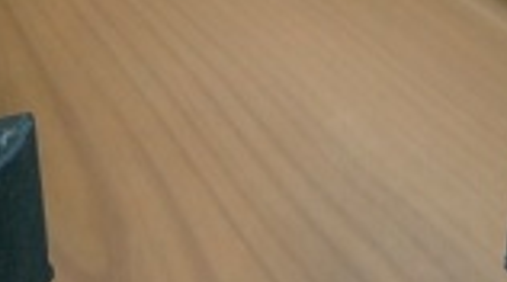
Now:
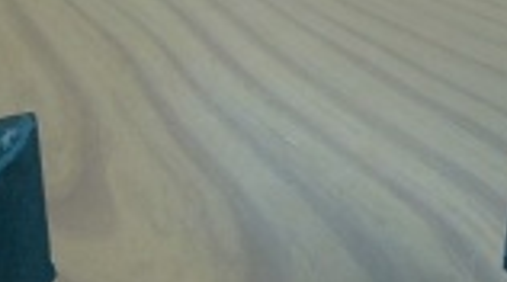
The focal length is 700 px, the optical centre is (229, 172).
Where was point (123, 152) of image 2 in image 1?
out of view
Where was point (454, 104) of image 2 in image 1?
out of view
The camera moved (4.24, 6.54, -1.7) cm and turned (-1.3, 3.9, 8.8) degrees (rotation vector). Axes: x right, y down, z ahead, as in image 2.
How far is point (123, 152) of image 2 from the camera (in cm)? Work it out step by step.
In image 1: out of view, so can't triangulate
Estimated depth: about 17.1 cm
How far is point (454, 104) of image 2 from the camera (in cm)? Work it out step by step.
In image 1: out of view, so can't triangulate
Estimated depth: about 15.5 cm
